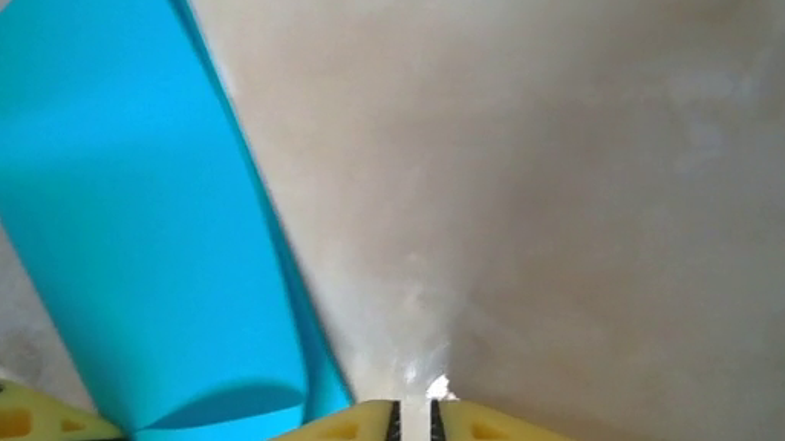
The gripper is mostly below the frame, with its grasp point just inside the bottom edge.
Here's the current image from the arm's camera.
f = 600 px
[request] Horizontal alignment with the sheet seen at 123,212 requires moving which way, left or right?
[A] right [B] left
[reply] B
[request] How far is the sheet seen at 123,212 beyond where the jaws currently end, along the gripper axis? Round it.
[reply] 5cm
